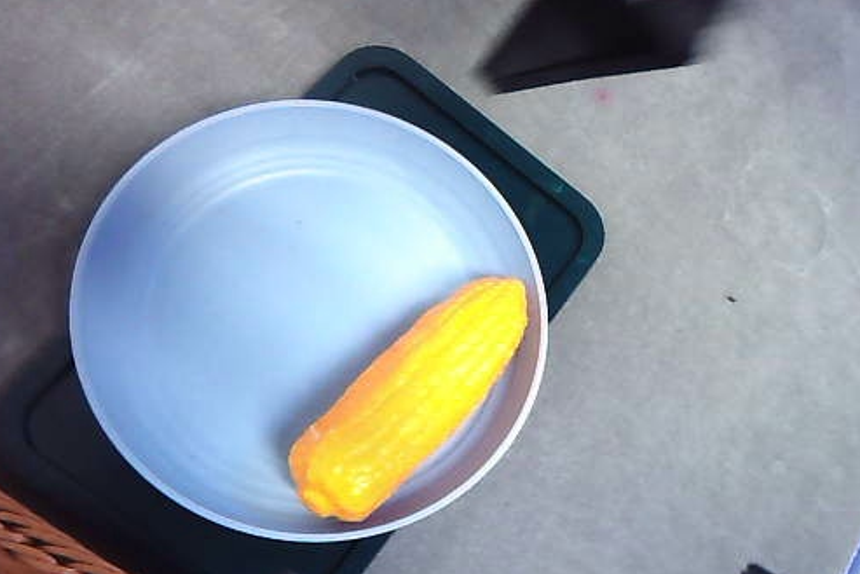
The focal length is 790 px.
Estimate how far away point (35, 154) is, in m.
0.369
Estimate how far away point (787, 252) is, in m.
0.456
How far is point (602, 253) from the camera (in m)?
0.428
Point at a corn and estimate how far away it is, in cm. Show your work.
Pixel: (424, 386)
Opposite edges: (307, 503), (524, 286)
Apparent size = sqrt((524 - 307)^2 + (503 - 286)^2) = 307 px
Actual size: about 14.0 cm
Depth = focal length * actual size / apparent size = 790 * 14.0 / 307 = 36.0 cm
